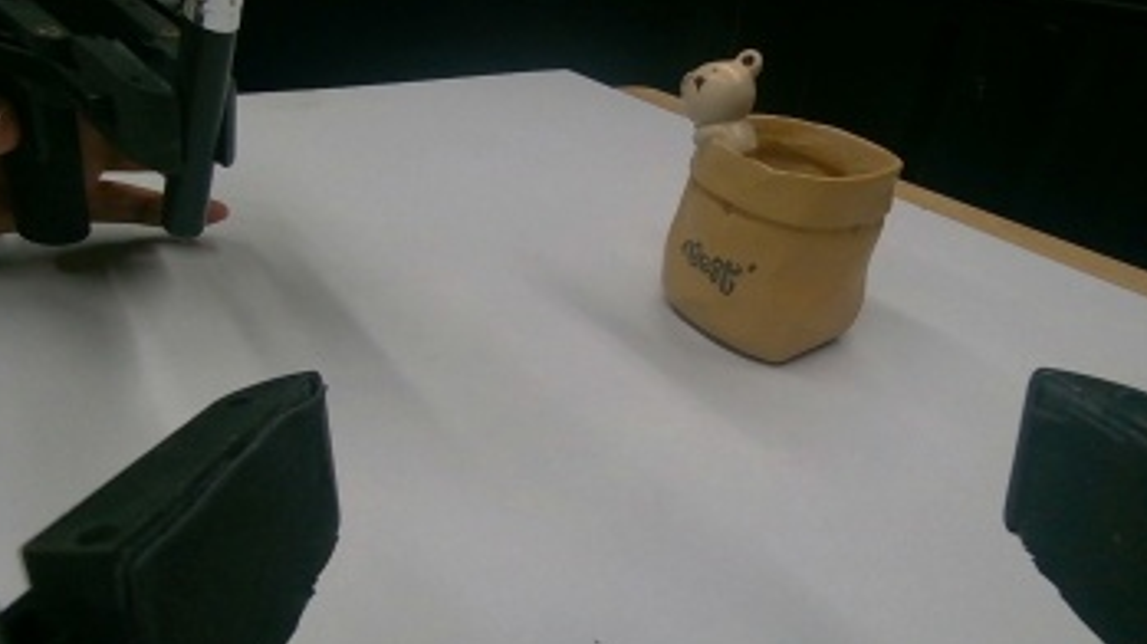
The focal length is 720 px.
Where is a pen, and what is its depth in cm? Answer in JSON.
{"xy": [215, 67], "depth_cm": 18.2}
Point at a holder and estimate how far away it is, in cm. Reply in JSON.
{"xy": [770, 241], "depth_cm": 25.9}
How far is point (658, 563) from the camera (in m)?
0.20
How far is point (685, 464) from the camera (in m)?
0.23
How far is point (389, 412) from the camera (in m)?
0.24
